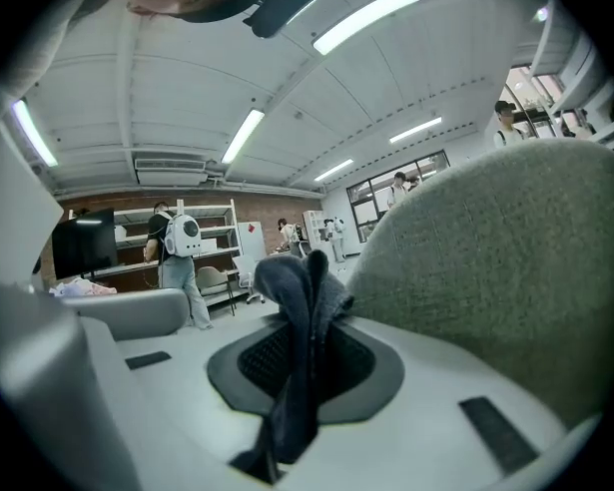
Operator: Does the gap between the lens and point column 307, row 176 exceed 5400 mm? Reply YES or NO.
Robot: NO.
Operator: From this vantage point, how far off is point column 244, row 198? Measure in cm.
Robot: 369.3 cm.
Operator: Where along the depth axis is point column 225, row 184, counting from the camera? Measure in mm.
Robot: 3053 mm.
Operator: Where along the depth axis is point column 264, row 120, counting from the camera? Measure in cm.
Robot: 178.8 cm.
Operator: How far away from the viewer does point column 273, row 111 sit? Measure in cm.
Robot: 163.3 cm.
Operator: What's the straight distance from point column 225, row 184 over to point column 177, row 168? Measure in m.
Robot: 1.131 m.
